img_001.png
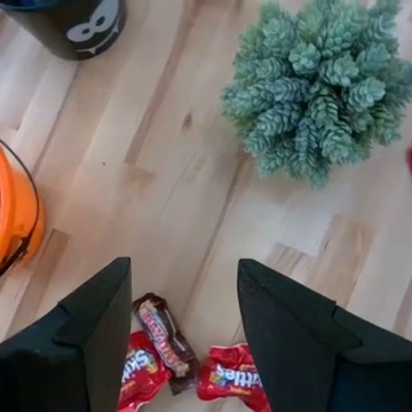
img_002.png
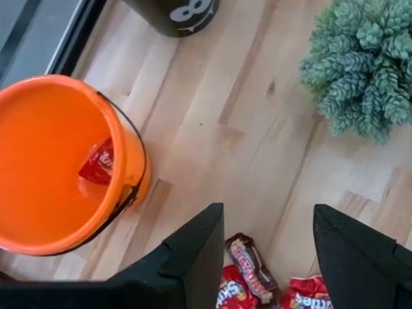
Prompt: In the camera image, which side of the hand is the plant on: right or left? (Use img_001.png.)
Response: right

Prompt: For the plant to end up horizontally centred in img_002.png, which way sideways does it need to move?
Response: left

